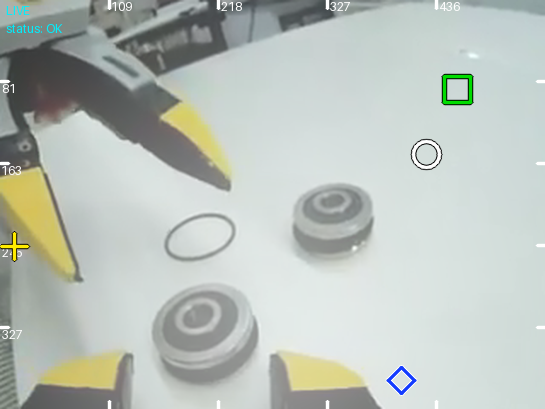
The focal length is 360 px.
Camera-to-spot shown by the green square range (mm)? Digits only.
329
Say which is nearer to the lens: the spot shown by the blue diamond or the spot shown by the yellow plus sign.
spot shown by the blue diamond
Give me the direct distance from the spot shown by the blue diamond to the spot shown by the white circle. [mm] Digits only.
169
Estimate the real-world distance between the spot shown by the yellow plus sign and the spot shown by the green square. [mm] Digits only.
442
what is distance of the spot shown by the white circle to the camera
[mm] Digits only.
241
